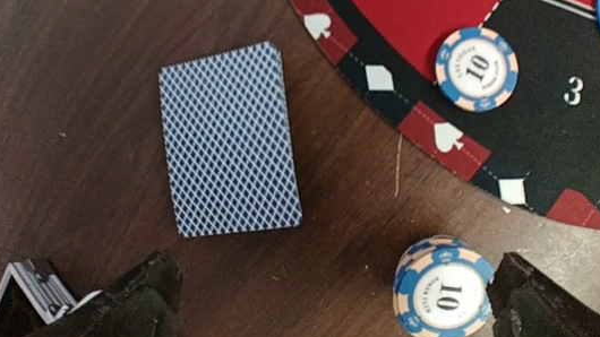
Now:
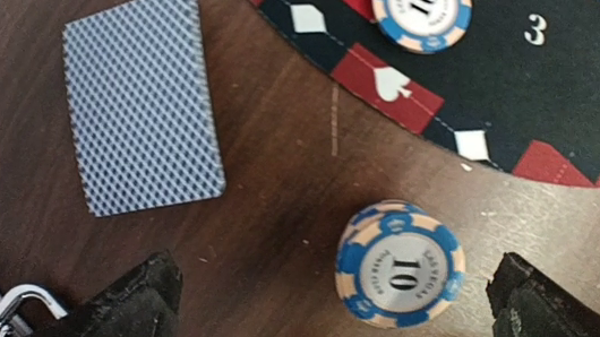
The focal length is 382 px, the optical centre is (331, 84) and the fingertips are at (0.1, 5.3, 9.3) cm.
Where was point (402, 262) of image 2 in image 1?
[448, 287]
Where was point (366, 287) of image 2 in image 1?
[417, 306]
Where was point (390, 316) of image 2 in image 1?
[434, 331]
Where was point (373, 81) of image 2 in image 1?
[432, 135]
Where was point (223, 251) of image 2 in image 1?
[294, 271]
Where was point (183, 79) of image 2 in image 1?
[271, 126]
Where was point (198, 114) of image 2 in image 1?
[283, 156]
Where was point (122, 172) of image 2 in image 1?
[211, 200]
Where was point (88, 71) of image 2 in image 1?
[183, 112]
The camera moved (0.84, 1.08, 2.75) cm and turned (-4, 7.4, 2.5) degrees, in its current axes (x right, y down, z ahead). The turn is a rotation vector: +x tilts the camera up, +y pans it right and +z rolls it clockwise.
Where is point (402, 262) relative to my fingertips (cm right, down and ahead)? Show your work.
Match in image 1: (448, 287)
Lens distortion: too large to triangulate
Depth by eye ≈ 11.1 cm
Right of the camera ≈ 2.3 cm
Down from the camera ≈ 5.7 cm
Offset = (right, down, depth) - fingertips = (2.3, 5.7, 11.1) - (0.1, 5.3, 9.3) = (2.2, 0.4, 1.8) cm
If I closed now, would that point be between the fingertips? maybe
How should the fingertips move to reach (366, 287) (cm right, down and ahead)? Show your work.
Match in image 1: (417, 306)
Lens distortion: too large to triangulate
Depth by eye ≈ 11.0 cm
Right of the camera ≈ 1.1 cm
Down from the camera ≈ 6.5 cm
Offset = (right, down, depth) - fingertips = (1.1, 6.5, 11.0) - (0.1, 5.3, 9.3) = (1.0, 1.2, 1.7) cm
If I closed now, would that point be between the fingertips? no
